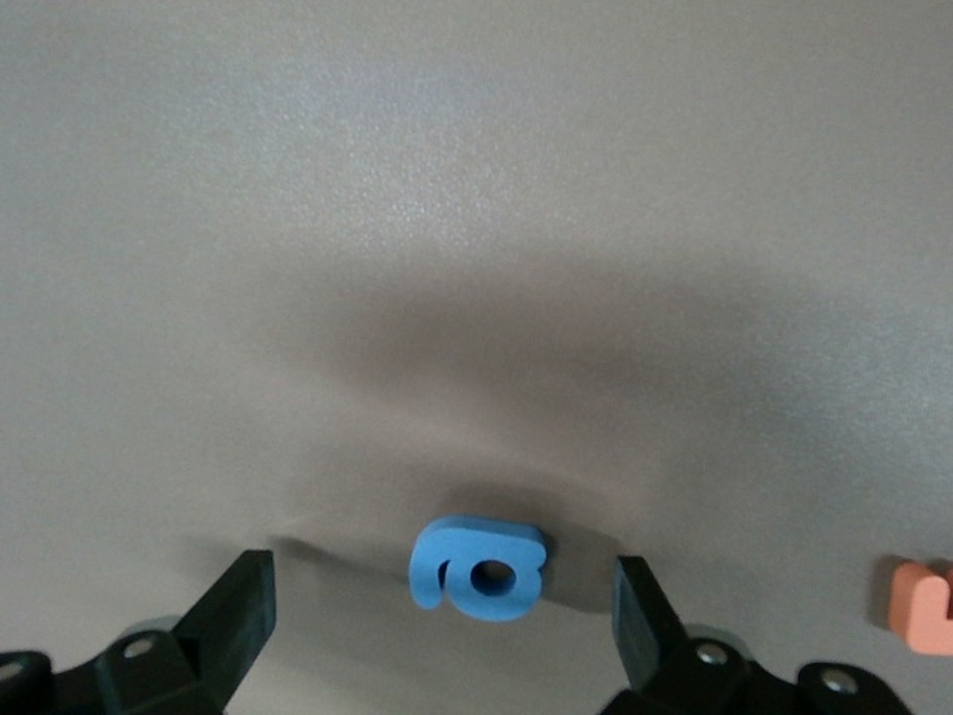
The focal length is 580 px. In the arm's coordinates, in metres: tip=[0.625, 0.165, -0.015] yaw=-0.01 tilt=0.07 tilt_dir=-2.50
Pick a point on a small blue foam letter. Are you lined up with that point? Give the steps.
Small blue foam letter: at (454, 547)
Going straight down, the gripper lands at: (445, 582)
Error right in the picture ≈ 0.006 m
Error up in the picture ≈ 0.020 m
Picture right, in the arm's axes = (cos(yaw), sin(yaw)) = (cos(-0.01), sin(-0.01)) = (1.000, -0.010)
Picture up, in the arm's axes = (-sin(yaw), cos(yaw)) = (0.010, 1.000)
Move = error right * picture right + error up * picture up = 0.006 * (1.000, -0.010) + 0.020 * (0.010, 1.000) = (0.006, 0.020) m
New position = tip + move = (0.625, 0.165) + (0.006, 0.020) = (0.631, 0.185) m
Distance to move = sqrt(0.006^2 + 0.020^2) = 0.021 m
Lined up (within 0.02 m)? 0.021 >= 0.02, so no
